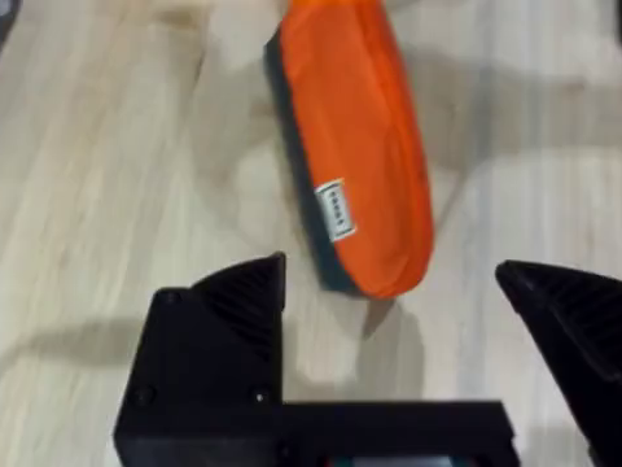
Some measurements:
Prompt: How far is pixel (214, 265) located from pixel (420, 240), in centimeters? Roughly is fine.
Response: about 14 centimeters

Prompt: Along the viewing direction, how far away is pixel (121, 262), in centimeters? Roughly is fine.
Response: about 31 centimeters

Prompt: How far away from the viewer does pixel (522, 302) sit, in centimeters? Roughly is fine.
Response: about 19 centimeters

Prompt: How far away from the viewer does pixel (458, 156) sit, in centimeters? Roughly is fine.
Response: about 40 centimeters

